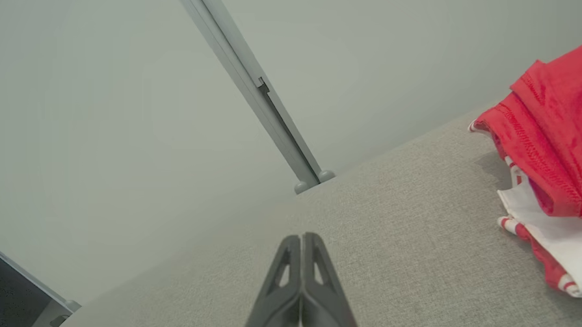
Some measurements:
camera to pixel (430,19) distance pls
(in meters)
0.66m
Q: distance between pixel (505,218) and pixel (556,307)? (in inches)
3in
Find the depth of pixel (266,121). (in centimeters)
78cm
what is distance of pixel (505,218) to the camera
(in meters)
0.23m
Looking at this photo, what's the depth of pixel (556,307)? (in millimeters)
174mm
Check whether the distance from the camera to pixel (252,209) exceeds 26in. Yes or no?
yes
